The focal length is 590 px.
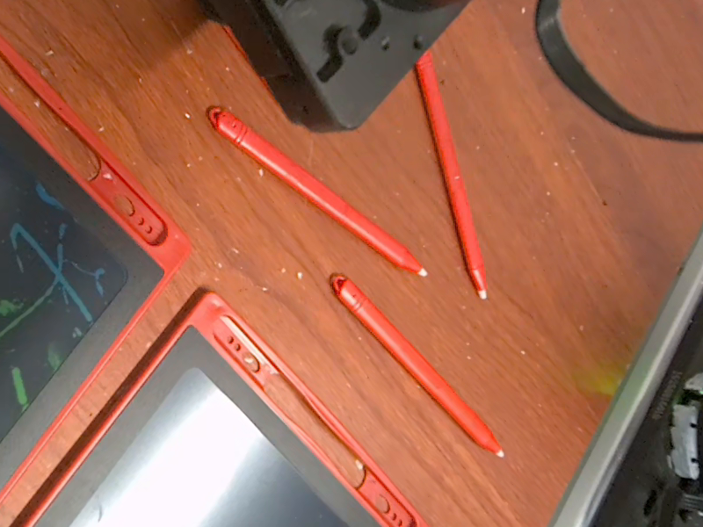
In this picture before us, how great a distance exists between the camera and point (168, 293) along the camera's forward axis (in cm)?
20.0

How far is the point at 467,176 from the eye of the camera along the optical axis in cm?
29.7

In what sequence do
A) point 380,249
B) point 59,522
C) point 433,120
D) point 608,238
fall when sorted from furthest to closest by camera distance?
point 608,238, point 433,120, point 380,249, point 59,522

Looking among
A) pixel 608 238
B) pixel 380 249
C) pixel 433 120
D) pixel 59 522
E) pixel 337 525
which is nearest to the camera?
pixel 59 522

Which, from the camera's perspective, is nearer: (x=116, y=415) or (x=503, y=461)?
(x=116, y=415)

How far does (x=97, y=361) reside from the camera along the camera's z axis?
18.2 centimetres

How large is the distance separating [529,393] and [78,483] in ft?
0.71

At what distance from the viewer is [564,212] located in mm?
339

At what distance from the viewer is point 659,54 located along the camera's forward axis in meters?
0.40

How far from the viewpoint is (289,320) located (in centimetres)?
23.1

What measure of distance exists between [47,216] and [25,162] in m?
0.02

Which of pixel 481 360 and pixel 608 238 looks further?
pixel 608 238

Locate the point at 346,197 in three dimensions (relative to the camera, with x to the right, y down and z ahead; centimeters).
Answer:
(-0.4, -2.6, 25.1)

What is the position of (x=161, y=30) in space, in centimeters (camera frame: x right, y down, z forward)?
(-6.9, -7.9, 20.2)

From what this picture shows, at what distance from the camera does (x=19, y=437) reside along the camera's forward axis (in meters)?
0.17

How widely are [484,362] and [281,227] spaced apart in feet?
0.39

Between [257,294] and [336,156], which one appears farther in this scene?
[336,156]

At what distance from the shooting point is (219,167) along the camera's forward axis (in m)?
0.21

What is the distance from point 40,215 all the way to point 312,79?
9.5 centimetres

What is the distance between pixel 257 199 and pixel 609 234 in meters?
0.22

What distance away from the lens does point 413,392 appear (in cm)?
26.8

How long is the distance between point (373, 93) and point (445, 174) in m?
0.13

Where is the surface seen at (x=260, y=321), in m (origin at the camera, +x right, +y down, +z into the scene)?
(-0.035, 0.021, 0.223)
